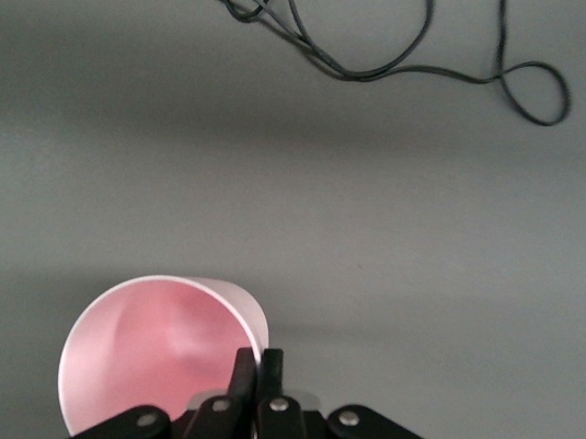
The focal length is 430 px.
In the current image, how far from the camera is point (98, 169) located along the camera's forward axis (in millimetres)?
358

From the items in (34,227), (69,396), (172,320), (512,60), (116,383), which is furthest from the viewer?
(512,60)

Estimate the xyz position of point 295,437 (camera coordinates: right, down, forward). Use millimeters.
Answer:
(0, 51, 98)

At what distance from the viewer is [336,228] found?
37.6 cm

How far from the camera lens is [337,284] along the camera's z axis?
37.7 cm

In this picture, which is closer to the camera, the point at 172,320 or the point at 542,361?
the point at 172,320

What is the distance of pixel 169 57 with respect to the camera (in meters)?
0.361

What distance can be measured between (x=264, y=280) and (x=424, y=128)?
0.640 feet

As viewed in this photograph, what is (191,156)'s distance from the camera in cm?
36.4

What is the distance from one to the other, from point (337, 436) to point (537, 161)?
1.212ft

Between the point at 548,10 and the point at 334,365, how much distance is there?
37.0cm

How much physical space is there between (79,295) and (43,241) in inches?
2.18

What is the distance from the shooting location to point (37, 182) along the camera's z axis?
0.354 metres

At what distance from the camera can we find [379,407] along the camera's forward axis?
1.258 ft

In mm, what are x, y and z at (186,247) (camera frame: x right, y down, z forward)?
(-93, 25, 366)

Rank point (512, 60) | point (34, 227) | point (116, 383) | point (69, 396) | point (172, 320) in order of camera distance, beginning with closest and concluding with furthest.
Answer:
point (69, 396), point (116, 383), point (172, 320), point (34, 227), point (512, 60)

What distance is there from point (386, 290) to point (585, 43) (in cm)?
28.6

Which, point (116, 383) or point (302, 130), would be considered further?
point (302, 130)

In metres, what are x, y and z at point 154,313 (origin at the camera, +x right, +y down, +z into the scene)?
(-0.066, 0.045, 0.198)

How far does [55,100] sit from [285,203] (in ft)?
0.704

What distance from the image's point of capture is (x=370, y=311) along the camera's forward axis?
380mm

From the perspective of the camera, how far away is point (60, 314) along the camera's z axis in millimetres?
358
